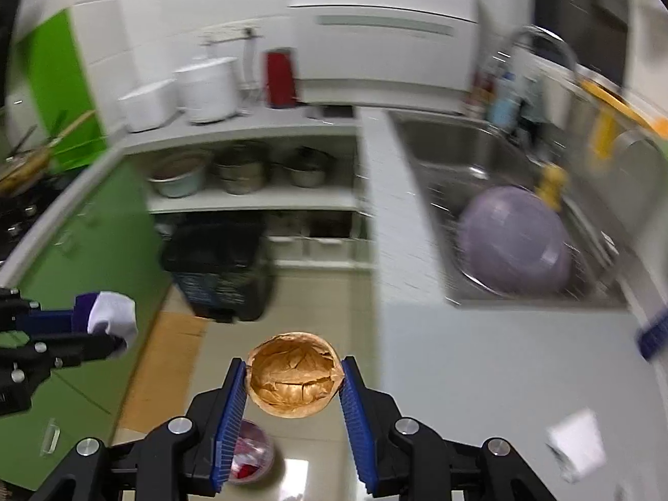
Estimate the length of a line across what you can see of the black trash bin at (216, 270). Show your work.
Real size ≈ 45.5 cm
Opposite edges: (216, 220), (220, 321)
Size in pixels = √((220 - 216)² + (321 - 220)²) = 101 px
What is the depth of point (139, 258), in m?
1.269
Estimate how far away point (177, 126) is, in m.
1.086
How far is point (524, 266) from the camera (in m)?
0.367
